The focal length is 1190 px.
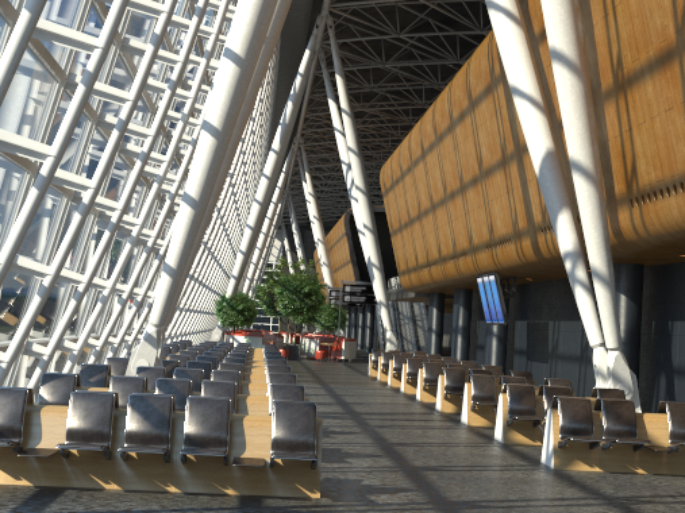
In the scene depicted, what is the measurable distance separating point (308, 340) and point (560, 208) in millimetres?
31872

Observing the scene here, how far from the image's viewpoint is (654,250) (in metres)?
18.9

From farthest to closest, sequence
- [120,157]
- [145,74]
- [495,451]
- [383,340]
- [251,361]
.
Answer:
[383,340]
[251,361]
[120,157]
[495,451]
[145,74]

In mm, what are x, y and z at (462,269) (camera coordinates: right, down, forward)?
(3369, 372, 33517)

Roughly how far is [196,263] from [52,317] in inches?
672

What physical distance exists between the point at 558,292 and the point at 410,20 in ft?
114

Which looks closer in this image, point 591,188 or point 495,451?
point 495,451

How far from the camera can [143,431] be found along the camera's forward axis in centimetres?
1090

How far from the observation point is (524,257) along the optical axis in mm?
25874

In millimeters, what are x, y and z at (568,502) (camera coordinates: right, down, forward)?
(2192, 2400, 11552)

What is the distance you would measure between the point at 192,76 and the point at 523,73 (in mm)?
8800

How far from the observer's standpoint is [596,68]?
731 inches

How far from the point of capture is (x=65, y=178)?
13.8m

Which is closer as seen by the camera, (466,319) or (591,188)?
(591,188)

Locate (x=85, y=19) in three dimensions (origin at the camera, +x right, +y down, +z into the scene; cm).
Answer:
(-302, -278, 1402)

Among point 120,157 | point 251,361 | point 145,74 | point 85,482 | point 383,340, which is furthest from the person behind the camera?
point 383,340

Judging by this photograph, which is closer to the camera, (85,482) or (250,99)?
(85,482)

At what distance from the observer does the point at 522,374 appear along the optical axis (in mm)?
23679

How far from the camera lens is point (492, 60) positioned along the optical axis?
82.8 feet

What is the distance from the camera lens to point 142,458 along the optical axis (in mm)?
10967

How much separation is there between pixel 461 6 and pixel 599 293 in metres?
42.5

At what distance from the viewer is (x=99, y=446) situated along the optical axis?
1039 cm

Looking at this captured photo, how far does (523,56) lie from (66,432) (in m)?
12.9
